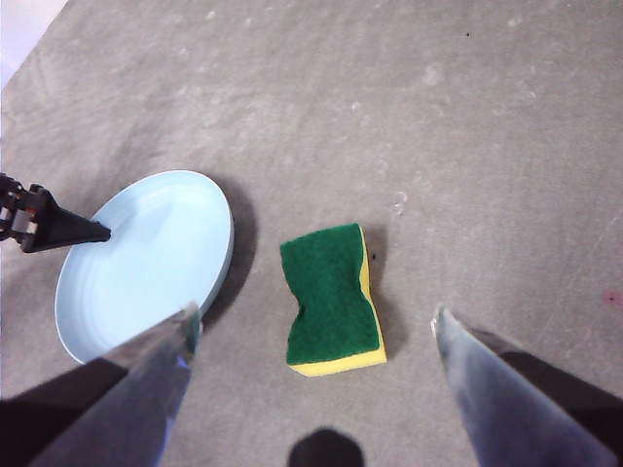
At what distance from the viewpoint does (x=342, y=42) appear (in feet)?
1.59

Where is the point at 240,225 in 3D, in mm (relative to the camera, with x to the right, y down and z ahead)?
(-75, -7, 419)

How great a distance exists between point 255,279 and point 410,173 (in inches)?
6.35

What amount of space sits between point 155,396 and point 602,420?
8.8 centimetres

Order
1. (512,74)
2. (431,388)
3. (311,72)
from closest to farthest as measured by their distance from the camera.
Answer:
(431,388), (512,74), (311,72)

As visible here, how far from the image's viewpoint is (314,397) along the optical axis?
1.032ft

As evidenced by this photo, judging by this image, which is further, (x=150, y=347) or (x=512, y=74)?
(x=512, y=74)

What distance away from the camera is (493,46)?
1.310 ft

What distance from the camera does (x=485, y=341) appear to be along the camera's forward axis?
0.11 m

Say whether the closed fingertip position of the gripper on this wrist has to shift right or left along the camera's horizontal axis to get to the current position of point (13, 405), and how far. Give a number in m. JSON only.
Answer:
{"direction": "left", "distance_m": 0.042}

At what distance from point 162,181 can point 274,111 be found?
0.14m

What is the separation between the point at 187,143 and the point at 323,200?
0.21 m

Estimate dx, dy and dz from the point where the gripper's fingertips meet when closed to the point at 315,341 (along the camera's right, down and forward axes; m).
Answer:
(-0.002, 0.048, 0.162)

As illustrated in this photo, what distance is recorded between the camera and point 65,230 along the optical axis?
1.322 ft

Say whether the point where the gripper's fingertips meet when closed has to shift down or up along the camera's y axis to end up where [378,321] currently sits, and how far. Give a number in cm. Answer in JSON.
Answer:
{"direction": "down", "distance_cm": 3.6}

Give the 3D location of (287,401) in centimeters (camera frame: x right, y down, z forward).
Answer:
(-2.3, 12.4, 32.1)

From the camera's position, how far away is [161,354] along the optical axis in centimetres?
10.3

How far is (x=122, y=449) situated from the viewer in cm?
8.9

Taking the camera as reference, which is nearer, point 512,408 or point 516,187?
point 512,408

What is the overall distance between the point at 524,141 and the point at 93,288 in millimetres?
412

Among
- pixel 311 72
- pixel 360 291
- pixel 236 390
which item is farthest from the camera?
pixel 311 72

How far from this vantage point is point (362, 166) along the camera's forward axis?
394 millimetres

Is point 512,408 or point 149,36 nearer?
point 512,408

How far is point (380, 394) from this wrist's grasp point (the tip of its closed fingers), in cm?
18.9

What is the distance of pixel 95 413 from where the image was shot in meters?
0.08

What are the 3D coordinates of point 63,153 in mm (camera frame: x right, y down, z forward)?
(-350, -108, 604)

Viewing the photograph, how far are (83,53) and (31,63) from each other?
5.88 inches
